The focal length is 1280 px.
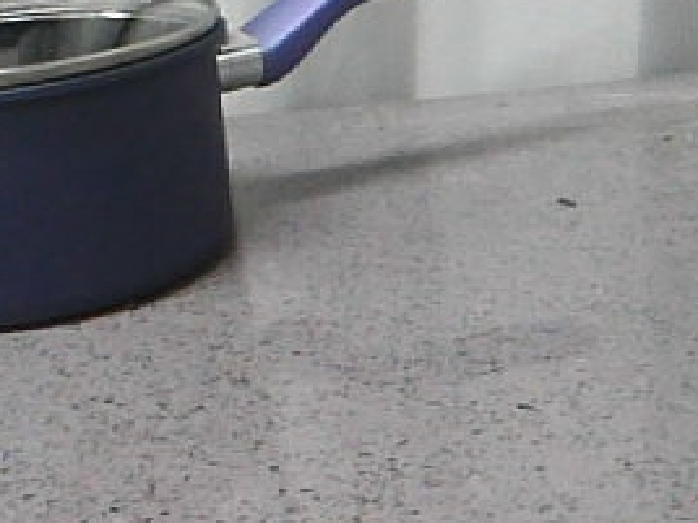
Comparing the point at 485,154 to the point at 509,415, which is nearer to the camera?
the point at 509,415

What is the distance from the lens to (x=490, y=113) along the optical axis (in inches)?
25.99

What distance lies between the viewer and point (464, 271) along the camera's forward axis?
1.513ft

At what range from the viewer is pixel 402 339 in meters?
0.410

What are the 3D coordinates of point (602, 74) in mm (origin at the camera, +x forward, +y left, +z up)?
(714, -136, 101)

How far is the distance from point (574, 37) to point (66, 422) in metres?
0.427

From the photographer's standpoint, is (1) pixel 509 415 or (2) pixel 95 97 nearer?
(1) pixel 509 415

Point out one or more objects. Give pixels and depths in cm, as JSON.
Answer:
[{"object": "dark navy lidded saucepan", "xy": [16, 175], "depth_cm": 41.5}]

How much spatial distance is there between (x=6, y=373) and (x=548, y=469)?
178mm

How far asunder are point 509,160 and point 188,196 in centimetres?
18.0

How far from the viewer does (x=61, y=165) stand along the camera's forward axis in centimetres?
41.9

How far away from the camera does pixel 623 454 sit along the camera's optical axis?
0.336 m

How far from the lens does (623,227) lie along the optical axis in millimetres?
493

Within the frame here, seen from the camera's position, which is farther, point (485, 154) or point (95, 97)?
point (485, 154)

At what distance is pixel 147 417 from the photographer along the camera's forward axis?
0.370m

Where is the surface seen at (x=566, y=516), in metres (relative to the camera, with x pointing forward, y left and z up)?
(0.310, -0.051, -0.061)

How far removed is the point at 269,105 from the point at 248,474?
401mm

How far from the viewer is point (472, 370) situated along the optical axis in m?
0.387
